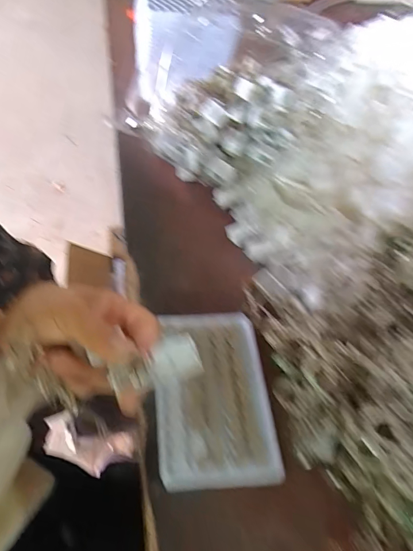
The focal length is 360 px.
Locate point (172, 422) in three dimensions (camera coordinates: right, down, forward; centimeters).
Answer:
(-3.0, 11.8, 30.3)

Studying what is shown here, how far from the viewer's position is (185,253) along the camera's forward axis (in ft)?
1.387

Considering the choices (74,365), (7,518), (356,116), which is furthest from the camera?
(356,116)

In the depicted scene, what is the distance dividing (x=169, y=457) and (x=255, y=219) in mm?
258

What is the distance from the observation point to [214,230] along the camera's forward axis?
0.429m

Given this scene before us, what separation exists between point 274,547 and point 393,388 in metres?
0.142

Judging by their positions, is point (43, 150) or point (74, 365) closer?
point (74, 365)

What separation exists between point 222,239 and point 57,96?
1613 millimetres

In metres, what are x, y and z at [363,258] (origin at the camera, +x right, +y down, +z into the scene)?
(0.152, -0.021, 0.379)

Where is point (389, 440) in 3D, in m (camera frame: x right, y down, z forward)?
(0.121, 0.109, 0.275)

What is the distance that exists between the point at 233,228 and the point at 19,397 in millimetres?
302

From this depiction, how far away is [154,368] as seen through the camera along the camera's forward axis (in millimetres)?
225

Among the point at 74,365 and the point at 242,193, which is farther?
the point at 242,193

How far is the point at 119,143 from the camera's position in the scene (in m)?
1.390

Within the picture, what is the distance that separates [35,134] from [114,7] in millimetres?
970

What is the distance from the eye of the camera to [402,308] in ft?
0.964

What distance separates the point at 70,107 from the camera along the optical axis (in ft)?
5.095

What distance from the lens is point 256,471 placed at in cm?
30.0

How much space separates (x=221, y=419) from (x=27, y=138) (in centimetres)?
157.4

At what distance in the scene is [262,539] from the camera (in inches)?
11.25

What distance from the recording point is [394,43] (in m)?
0.583

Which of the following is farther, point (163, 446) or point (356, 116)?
point (356, 116)

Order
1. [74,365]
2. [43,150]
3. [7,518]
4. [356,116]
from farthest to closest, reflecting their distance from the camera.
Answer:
[43,150] > [356,116] > [7,518] > [74,365]
